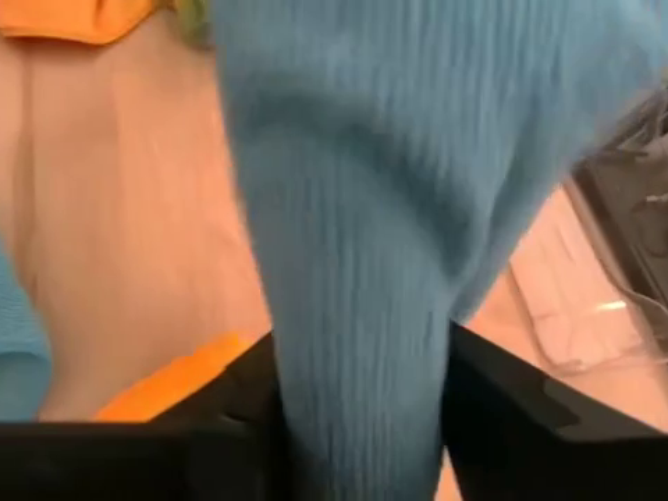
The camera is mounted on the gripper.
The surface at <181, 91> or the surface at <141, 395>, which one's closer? surface at <141, 395>
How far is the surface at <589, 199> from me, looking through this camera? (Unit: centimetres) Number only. 46.4
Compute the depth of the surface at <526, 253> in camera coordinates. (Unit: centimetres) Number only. 38.4
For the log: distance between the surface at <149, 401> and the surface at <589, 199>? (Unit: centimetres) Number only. 45.0
